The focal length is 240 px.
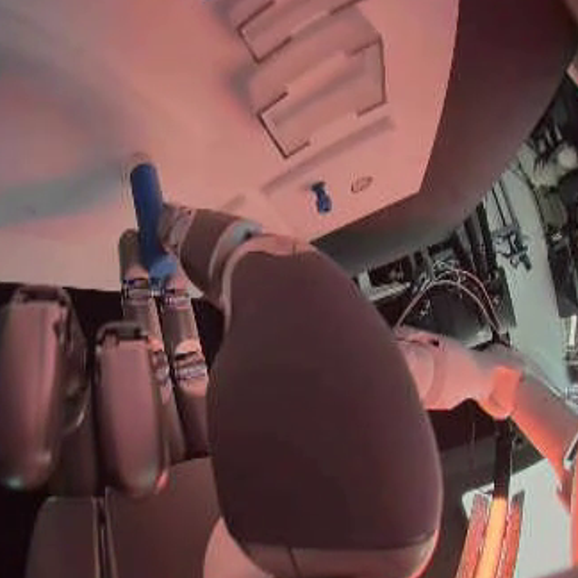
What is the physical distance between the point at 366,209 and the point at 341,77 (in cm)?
20.4

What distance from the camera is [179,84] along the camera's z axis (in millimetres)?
91

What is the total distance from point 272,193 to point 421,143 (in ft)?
0.486

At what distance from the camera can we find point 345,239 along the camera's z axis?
1.283ft

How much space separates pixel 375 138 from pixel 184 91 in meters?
0.141

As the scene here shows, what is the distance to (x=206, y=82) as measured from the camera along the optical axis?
9.7 cm

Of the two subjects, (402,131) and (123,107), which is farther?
(402,131)

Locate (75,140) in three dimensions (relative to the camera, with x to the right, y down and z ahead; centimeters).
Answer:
(-9.9, -6.4, 7.9)

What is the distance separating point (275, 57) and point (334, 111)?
0.049 metres

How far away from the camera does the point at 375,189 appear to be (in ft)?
0.839

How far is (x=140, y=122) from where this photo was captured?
9.5 cm

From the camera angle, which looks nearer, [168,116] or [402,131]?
[168,116]

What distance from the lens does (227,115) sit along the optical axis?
119 mm

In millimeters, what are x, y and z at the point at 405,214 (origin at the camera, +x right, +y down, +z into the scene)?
(193, -96, 375)

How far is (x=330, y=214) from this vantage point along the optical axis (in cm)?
27.6

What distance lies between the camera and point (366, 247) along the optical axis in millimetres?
476

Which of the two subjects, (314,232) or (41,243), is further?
(314,232)
